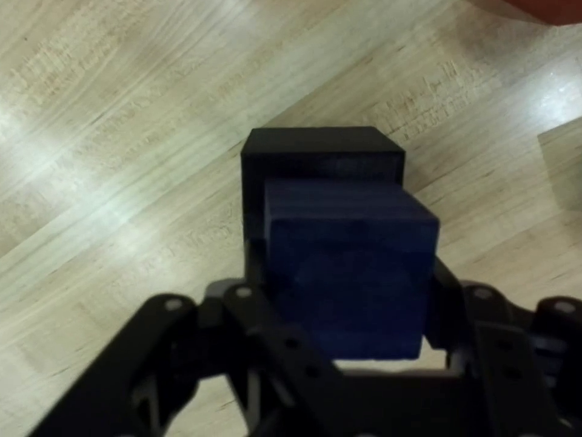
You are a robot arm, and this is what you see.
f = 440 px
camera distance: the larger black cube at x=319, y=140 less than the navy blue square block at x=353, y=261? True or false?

False

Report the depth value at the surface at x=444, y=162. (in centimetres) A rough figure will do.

25 centimetres

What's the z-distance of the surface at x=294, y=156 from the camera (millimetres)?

176 millimetres

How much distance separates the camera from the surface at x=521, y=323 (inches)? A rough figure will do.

5 inches

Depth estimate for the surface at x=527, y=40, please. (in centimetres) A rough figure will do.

23 centimetres

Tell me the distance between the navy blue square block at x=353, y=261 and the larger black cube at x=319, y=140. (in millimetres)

79 millimetres

